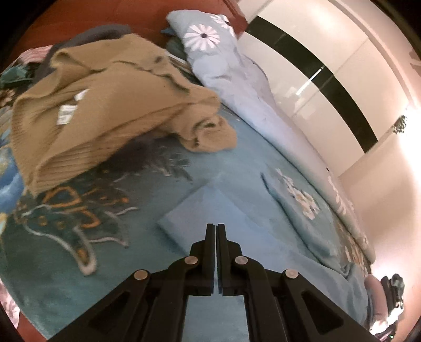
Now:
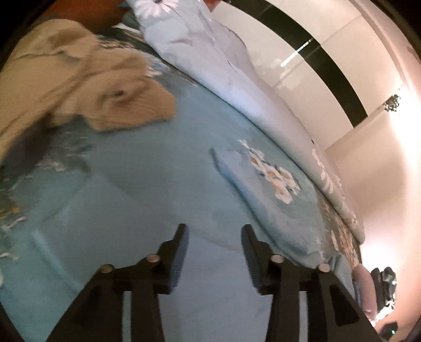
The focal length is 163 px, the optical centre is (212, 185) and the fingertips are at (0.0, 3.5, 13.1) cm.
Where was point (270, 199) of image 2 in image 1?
[302, 214]
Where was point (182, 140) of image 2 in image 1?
[243, 165]
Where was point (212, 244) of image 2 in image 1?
[275, 238]
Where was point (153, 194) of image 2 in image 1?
[236, 202]
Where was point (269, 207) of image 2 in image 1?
[303, 218]
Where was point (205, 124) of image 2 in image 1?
[253, 154]
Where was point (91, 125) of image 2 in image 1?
[183, 144]
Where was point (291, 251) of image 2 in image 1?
[318, 251]
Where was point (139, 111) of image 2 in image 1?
[217, 140]
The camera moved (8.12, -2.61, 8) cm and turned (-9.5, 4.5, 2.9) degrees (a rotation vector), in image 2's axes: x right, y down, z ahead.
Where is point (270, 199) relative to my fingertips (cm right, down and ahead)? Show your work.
Same point in image 1: (302, 214)
Lens distortion: too large to triangulate
Depth ≈ 28.5 cm
Right of the camera ≈ 10.7 cm
Down from the camera ≈ 2.7 cm
From the fingertips = (right, down, depth) - fingertips = (10.7, 2.7, 28.5) - (0.0, 3.5, 13.1) = (10.7, -0.8, 15.4) cm
Would the fingertips close on that exact spot? no
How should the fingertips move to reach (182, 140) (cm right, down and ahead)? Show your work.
Same point in image 1: (243, 165)
Lens distortion: small
Without the rotation = (243, 165) rotated by (9.5, -4.5, -2.9) degrees = (229, 136)
Shift in x = 229 - 182 = 47 px
Pixels from centre = 229 - 212 = 17 px
Depth = (focal length · move right - pixels from centre · move ahead) / shift = (163 · 8.12 - 17 · 8) / 47 = (1323.56 - 136) / 47 = 1187.56 / 47 = 25.3 cm
Right of the camera ≈ -4.8 cm
Down from the camera ≈ -7.3 cm
From the fingertips = (right, down, depth) - fingertips = (-4.8, -7.3, 25.3) - (0.0, 3.5, 13.1) = (-4.8, -10.8, 12.2) cm
Would the fingertips close on that exact spot? no
